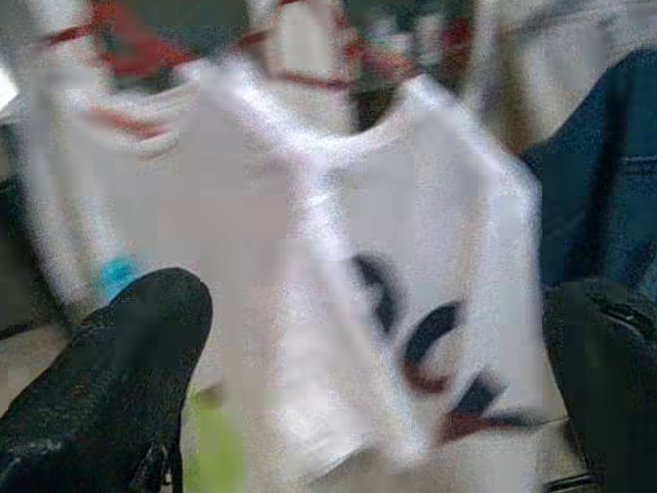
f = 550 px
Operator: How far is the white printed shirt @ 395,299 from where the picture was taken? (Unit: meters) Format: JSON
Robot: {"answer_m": 0.411}
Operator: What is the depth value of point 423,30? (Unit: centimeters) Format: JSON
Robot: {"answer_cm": 94.2}
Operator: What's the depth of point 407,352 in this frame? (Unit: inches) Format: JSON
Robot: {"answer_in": 16.6}
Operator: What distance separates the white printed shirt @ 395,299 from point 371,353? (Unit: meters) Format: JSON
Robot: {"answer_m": 0.097}
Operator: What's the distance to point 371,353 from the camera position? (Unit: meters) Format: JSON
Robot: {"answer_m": 0.320}
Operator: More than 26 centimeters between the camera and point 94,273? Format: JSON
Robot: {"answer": true}
